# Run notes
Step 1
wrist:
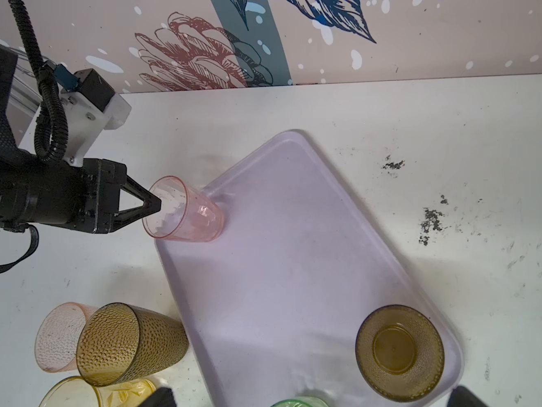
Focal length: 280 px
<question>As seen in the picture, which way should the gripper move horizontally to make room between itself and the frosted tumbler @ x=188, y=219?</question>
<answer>Right.</answer>
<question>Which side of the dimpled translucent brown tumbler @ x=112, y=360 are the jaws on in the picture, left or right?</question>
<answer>Right.</answer>
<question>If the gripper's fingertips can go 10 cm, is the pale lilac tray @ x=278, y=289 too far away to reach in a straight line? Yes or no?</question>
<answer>Yes.</answer>
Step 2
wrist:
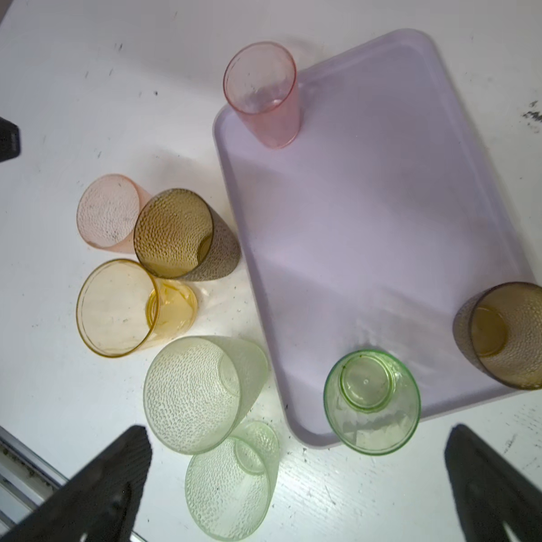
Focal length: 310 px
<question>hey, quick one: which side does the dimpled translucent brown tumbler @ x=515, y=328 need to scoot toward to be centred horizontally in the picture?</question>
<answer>Left.</answer>
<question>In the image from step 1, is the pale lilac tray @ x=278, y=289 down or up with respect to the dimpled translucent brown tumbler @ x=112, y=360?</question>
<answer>Up.</answer>
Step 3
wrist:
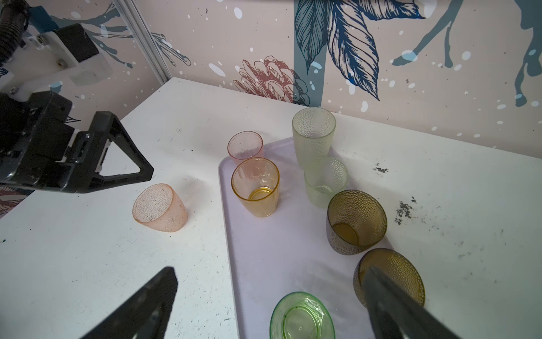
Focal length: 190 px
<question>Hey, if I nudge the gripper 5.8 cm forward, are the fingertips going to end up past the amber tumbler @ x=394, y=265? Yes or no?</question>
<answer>No.</answer>
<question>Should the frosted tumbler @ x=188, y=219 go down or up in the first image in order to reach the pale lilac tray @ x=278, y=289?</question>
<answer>Down.</answer>
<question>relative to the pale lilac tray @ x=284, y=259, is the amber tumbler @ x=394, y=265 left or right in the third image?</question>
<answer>Right.</answer>
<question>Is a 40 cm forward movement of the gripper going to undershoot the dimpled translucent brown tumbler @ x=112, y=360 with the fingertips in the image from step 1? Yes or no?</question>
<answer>No.</answer>
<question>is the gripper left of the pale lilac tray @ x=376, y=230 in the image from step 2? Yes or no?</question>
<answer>Yes.</answer>
